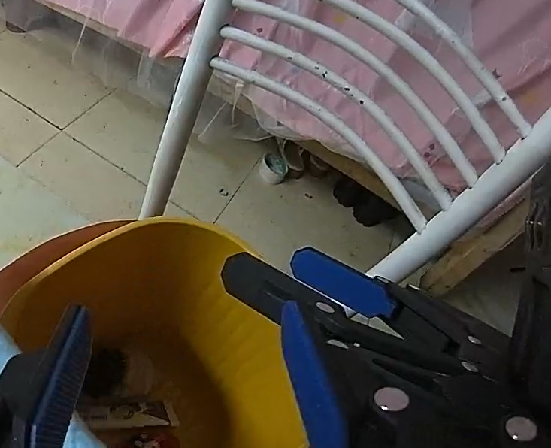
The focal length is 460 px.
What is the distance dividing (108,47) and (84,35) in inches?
3.55

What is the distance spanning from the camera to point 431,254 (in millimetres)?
442

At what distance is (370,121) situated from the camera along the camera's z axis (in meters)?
1.084

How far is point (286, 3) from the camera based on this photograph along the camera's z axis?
1.090 meters

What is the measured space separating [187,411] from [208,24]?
0.399m

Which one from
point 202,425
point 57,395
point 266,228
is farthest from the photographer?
point 266,228

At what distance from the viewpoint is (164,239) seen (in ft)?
1.194

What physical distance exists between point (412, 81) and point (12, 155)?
1.032 meters

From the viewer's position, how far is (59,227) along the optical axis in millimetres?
1003

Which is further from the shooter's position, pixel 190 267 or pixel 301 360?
pixel 190 267

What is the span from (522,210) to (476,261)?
0.198m

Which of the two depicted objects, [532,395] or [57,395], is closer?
[57,395]

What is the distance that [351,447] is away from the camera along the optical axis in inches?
2.86

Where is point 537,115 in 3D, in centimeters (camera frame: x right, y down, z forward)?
(67.2, -25.4, 100.9)

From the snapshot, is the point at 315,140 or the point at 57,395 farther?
the point at 315,140

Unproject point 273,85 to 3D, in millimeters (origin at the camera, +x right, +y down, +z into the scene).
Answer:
(1, -141, 460)

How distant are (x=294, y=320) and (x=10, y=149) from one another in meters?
1.192

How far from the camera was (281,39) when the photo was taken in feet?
3.616

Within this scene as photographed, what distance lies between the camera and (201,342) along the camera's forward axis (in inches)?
18.04

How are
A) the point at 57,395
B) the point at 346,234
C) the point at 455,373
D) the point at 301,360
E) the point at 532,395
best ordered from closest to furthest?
the point at 57,395, the point at 301,360, the point at 532,395, the point at 455,373, the point at 346,234

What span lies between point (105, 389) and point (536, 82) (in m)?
1.111

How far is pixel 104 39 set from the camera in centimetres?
118.1

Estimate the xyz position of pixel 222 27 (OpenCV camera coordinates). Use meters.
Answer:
(-0.048, -0.198, 0.435)
